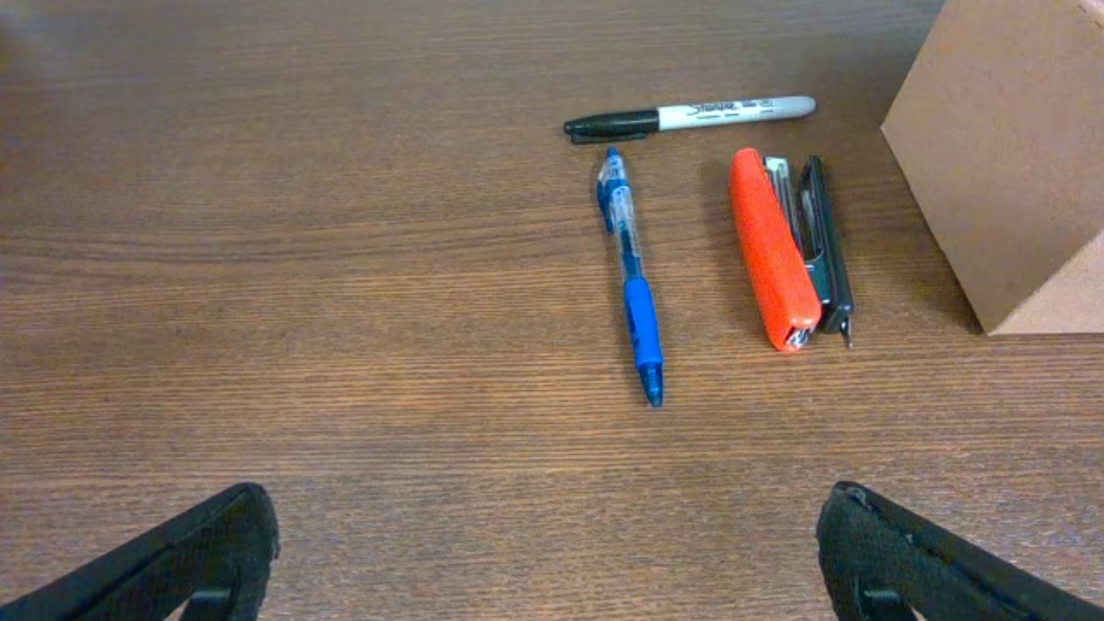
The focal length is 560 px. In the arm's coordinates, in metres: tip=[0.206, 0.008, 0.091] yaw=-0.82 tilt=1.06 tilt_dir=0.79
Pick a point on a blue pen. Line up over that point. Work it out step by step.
Blue pen: pixel (614, 195)
Spot straight below the gripper: (569, 599)
Offset right in the image ≈ 0.023 m
Offset up in the image ≈ 0.174 m
Image right, in the arm's axes = (cos(yaw), sin(yaw)) = (cos(-0.82), sin(-0.82)) = (0.682, -0.731)
Image up, in the arm's axes = (-sin(yaw), cos(yaw)) = (0.731, 0.682)
Move = offset right × image right + offset up × image up = 0.023 × (0.682, -0.731) + 0.174 × (0.731, 0.682) = (0.143, 0.102) m
New position = tip + move = (0.206, 0.008) + (0.143, 0.102) = (0.349, 0.110) m
Distance to move = √(0.143² + 0.102²) = 0.176 m
Lined up before the move (within 0.02 m)? 0.176 ≥ 0.02, so no
